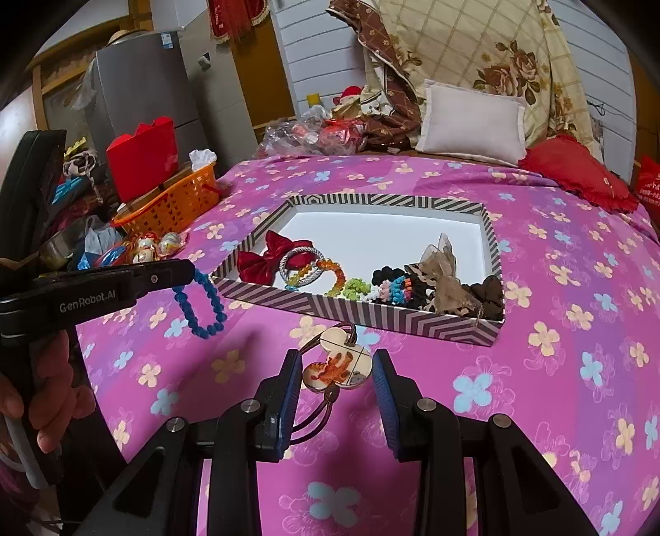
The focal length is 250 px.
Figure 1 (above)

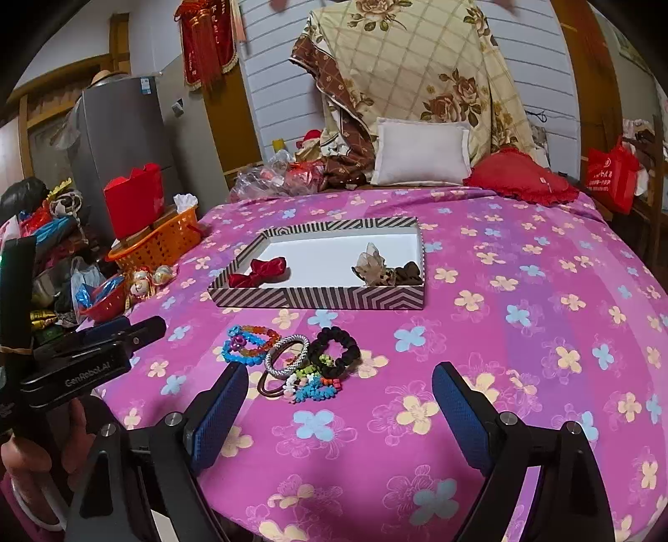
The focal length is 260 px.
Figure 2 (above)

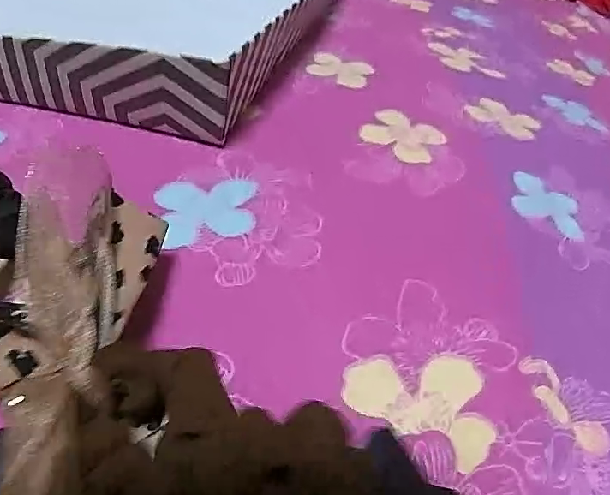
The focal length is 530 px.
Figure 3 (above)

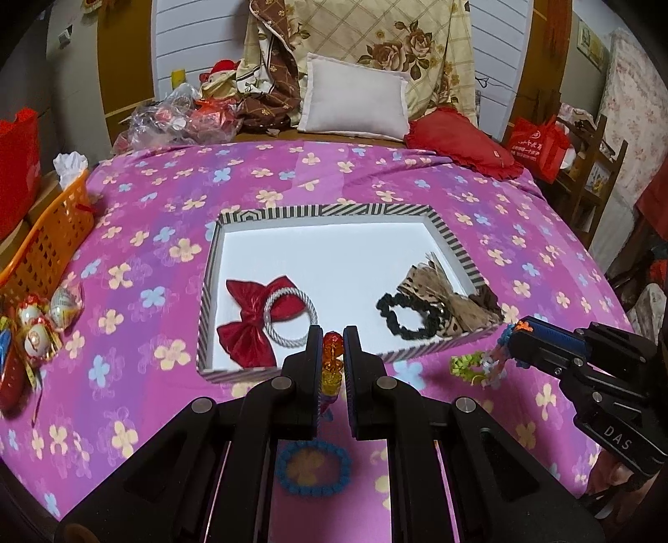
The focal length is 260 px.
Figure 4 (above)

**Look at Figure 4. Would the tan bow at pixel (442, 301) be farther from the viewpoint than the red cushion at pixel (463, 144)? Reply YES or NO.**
NO.

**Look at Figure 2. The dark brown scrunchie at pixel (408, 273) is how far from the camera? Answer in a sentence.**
The camera is 306 millimeters from the dark brown scrunchie at pixel (408, 273).

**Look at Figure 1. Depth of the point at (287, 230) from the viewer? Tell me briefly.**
Roughly 411 millimeters from the viewpoint.

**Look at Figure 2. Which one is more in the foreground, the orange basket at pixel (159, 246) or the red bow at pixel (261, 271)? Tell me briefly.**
Should be the red bow.

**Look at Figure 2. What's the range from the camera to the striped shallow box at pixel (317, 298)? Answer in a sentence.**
The camera is 333 millimeters from the striped shallow box at pixel (317, 298).

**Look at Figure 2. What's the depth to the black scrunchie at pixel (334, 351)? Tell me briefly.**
283 millimeters.

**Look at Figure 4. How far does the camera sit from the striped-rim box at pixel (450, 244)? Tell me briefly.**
Roughly 346 millimeters from the viewpoint.

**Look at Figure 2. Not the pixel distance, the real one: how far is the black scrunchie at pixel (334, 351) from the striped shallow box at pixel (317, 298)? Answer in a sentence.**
My estimate is 79 millimeters.

